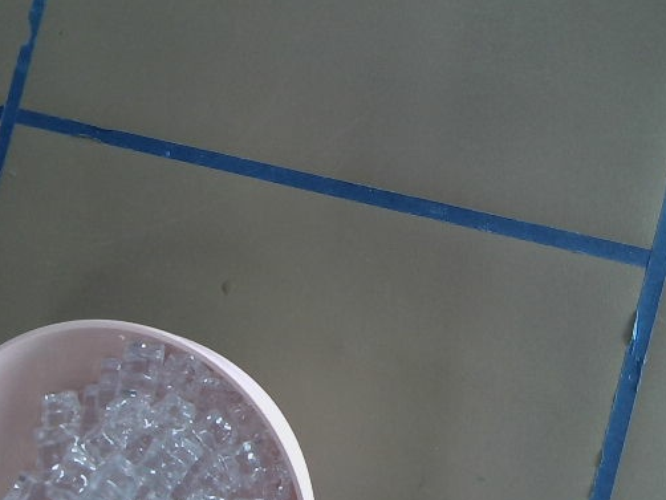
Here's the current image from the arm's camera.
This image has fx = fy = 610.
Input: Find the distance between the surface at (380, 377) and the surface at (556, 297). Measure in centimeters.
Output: about 10.9 cm
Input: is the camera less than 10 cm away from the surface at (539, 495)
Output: nope
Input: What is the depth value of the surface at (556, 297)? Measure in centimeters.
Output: about 33.5 cm
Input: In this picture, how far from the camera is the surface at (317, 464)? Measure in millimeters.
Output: about 354 mm
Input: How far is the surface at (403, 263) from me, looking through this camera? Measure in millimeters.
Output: about 352 mm
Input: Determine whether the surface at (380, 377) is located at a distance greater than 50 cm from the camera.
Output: nope
